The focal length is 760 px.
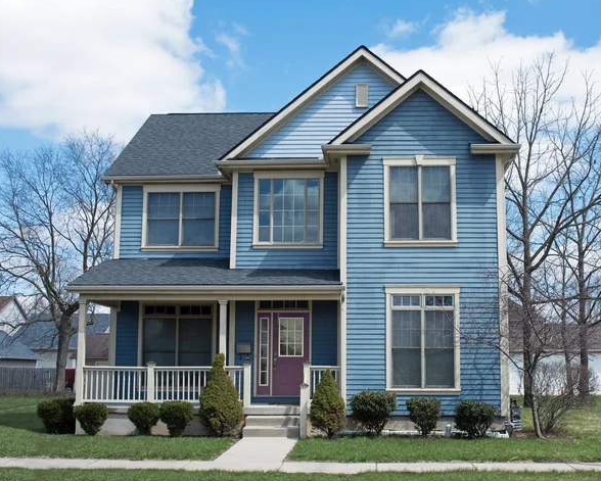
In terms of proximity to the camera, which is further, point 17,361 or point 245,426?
point 17,361

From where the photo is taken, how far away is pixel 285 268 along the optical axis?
18.8 meters

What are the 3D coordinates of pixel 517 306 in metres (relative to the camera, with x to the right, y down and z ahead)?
(4.93, 1.51, 17.13)

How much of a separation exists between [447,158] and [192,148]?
7627mm

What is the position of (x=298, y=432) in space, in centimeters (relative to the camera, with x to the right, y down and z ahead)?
(-3, 419, 1647)

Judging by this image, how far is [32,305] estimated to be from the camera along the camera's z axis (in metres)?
41.7

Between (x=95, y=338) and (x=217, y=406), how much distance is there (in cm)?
4087

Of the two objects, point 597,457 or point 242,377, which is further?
point 242,377

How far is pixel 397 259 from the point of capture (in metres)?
17.4

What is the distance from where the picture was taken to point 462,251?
17.3 metres

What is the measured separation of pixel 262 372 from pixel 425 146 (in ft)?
22.3

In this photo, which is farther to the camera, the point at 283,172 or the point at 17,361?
the point at 17,361

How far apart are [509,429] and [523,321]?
2.41m

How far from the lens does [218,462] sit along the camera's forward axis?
12982mm

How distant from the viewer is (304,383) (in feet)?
53.9

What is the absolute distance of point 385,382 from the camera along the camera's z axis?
666 inches

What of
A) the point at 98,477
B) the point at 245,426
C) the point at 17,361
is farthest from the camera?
the point at 17,361

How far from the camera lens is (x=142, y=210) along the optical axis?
20218 mm

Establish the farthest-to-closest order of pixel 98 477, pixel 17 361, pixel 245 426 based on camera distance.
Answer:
1. pixel 17 361
2. pixel 245 426
3. pixel 98 477

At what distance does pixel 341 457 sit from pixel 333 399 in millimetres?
2706

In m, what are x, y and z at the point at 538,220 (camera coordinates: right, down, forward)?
(8.58, -0.74, 27.25)

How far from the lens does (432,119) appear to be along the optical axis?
699 inches

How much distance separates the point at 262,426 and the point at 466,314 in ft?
17.2
